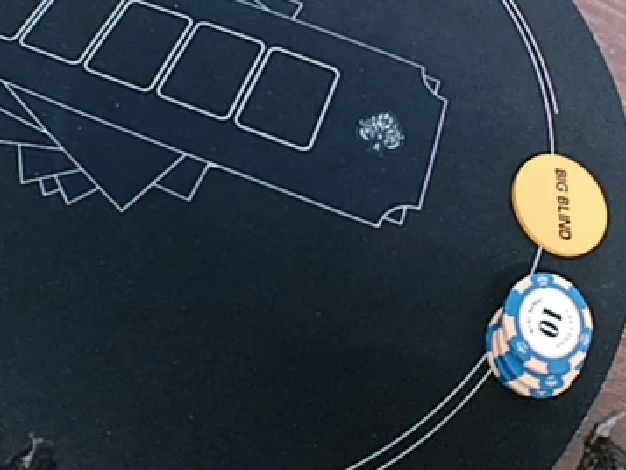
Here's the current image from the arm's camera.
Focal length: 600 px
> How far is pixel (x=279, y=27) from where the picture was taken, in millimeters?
261
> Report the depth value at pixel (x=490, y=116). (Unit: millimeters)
262
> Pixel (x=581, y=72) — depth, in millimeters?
286
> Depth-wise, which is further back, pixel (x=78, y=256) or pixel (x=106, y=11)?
pixel (x=106, y=11)
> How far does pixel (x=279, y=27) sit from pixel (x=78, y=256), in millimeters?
137
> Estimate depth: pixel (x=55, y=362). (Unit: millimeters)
189
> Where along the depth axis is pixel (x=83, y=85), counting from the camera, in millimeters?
231
